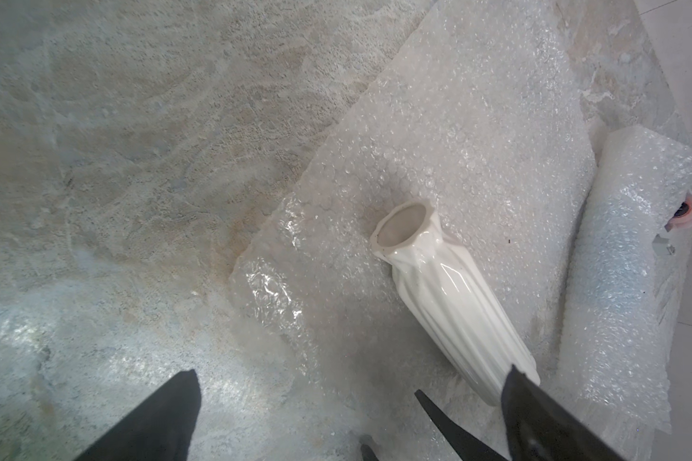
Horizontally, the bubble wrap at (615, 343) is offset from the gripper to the right.
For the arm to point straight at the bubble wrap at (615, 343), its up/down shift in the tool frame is 20.4cm down.
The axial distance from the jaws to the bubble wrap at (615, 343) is 17.5cm.
